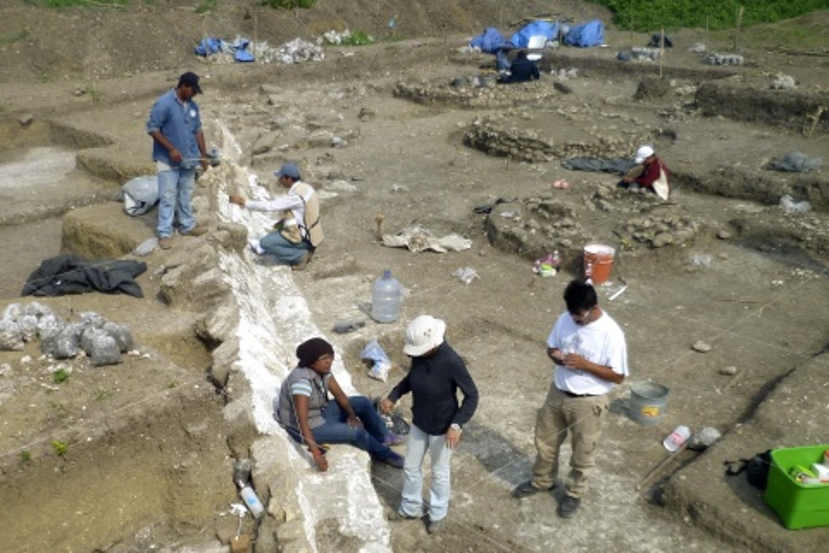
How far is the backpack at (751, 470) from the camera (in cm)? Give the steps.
Edge pixels: (725, 470), (769, 470)
True span ≈ 31.7 cm
Span in the image = 769 − 725 = 44 px
Focal length ≈ 760 px
Distance from the camera = focal length × true span / span in the image = 760 × 31.7 / 44 = 547.5 cm
